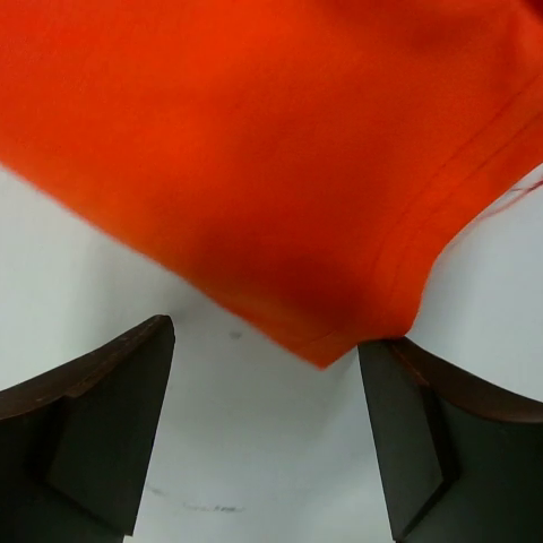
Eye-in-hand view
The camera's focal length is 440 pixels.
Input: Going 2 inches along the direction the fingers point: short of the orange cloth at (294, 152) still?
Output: No
